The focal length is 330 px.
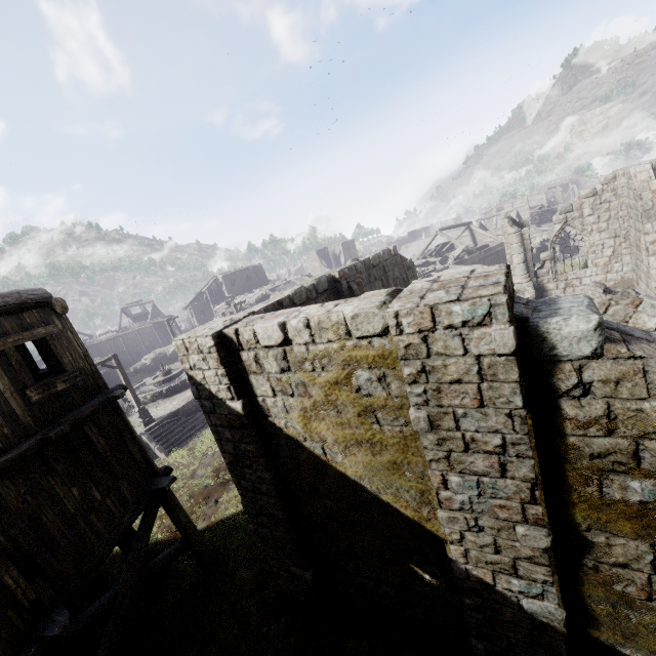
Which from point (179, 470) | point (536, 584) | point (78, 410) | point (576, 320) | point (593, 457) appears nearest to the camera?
point (576, 320)

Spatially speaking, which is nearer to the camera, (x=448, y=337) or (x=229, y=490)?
(x=448, y=337)

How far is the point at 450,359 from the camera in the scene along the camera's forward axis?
12.4 feet

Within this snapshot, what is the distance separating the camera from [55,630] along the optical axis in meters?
5.61

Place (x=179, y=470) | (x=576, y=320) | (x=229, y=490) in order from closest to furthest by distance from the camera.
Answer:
(x=576, y=320), (x=229, y=490), (x=179, y=470)

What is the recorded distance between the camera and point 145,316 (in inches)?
2215

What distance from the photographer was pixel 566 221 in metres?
18.3

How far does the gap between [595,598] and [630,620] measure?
42cm

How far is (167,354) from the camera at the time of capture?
139ft

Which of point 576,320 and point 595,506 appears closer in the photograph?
point 576,320

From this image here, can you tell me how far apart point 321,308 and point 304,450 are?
2.79m

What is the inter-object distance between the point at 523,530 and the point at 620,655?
259 centimetres

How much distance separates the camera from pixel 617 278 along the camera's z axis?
18.2 m

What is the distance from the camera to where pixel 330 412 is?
5488 millimetres

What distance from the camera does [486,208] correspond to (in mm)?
60844

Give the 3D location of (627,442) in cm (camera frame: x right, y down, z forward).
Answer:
(318, 121, 348)

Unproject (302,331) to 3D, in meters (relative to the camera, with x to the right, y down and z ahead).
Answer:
(-0.39, 0.06, 5.14)

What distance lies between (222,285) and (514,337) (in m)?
47.1

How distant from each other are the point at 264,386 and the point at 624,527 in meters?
5.29

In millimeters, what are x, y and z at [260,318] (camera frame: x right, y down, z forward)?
(-1250, -181, 6105)

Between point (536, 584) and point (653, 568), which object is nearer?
point (653, 568)

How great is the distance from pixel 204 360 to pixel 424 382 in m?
4.19

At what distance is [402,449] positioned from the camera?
4965 millimetres
